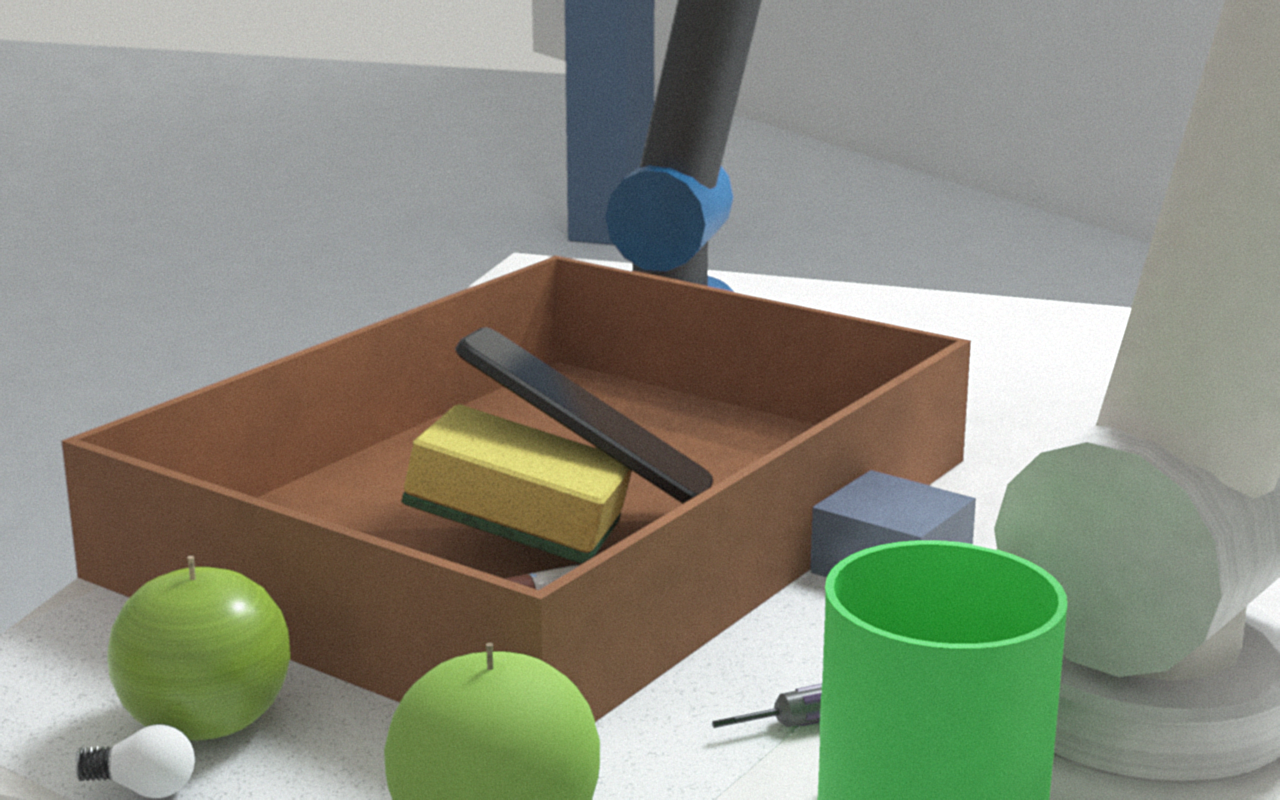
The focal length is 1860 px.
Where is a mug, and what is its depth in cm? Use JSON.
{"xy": [939, 692], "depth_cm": 67.3}
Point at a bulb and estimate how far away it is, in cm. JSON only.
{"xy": [141, 762], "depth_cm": 74.0}
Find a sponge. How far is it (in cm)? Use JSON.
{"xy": [516, 483], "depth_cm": 91.1}
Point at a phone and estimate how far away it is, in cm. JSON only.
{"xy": [584, 414], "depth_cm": 95.1}
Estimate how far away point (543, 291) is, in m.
1.212
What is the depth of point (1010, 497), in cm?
77.4
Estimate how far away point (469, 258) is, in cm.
372.1
